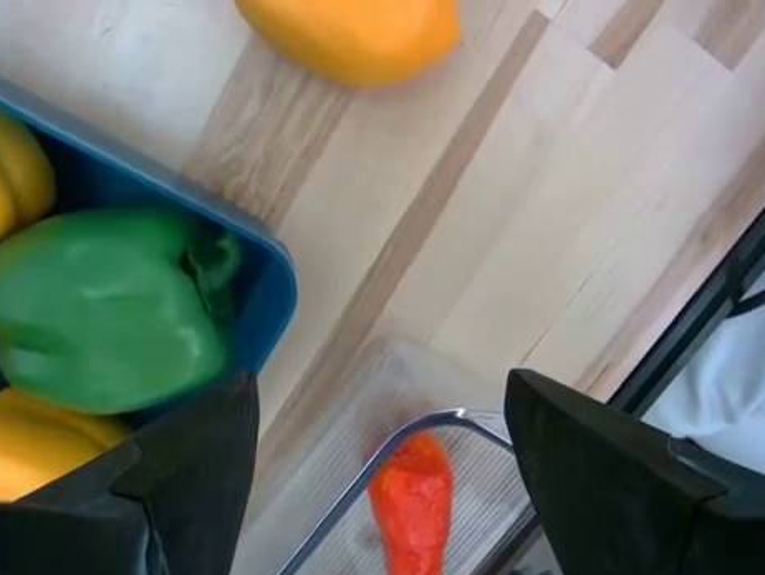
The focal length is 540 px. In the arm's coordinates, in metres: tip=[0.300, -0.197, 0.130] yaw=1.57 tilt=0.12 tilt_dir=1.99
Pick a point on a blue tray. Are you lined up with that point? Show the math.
Blue tray: at (270, 307)
Going straight down, the gripper lands at: (324, 256)
Error right in the image ≈ -0.023 m
Error up in the image ≈ -0.006 m
Image right, in the arm's axes = (cos(yaw), sin(yaw)) = (cos(1.57), sin(1.57)) = (0.001, 1.000)
Image up, in the arm's axes = (-sin(yaw), cos(yaw)) = (-1.000, 0.001)
Move = error right * image right + error up * image up = -0.023 * (0.001, 1.000) + (-0.006) * (-1.000, 0.001) = (0.006, -0.023) m
Goal = tip + move = (0.300, -0.197) + (0.006, -0.023) = (0.306, -0.220) m
Distance to move = sqrt(0.006^2 + (-0.023)^2) = 0.024 m
Lined up (within 0.02 m)? 0.024 >= 0.02, so no
